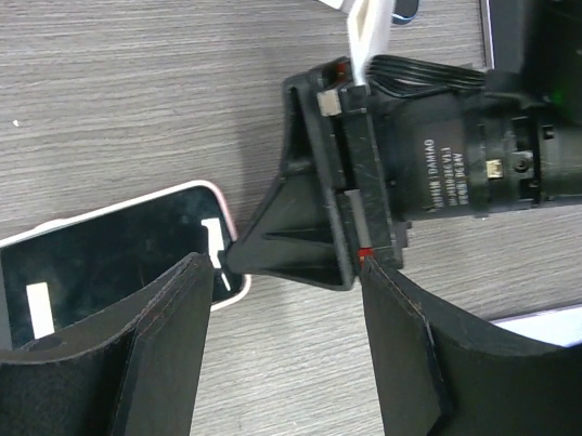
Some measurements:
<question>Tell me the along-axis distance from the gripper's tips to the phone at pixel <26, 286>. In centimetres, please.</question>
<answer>Around 3.3 centimetres forward.</answer>
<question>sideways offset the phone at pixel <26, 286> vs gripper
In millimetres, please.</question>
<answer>About 138 millimetres left, I think.</answer>
